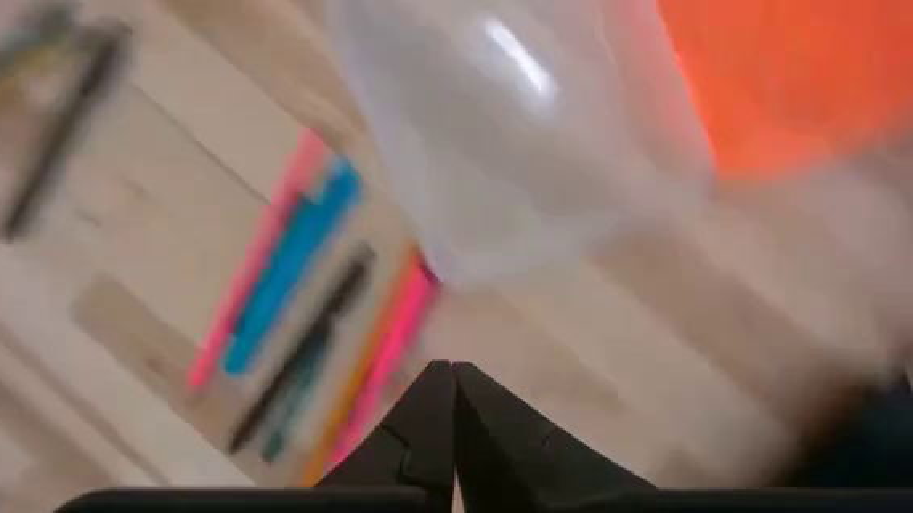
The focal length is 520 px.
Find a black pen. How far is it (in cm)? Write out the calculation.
Position in the image: (315, 339)
Edge pixels: (244, 443), (372, 252)
Size in the image = sqrt((372 - 244)^2 + (443 - 252)^2) = 230 px
Physical size: about 13.3 cm
Distance = focal length * physical size / size in the image = 520 * 13.3 / 230 = 30.1 cm
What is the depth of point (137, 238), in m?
0.297
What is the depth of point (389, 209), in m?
0.280
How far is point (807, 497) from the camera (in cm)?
3.5
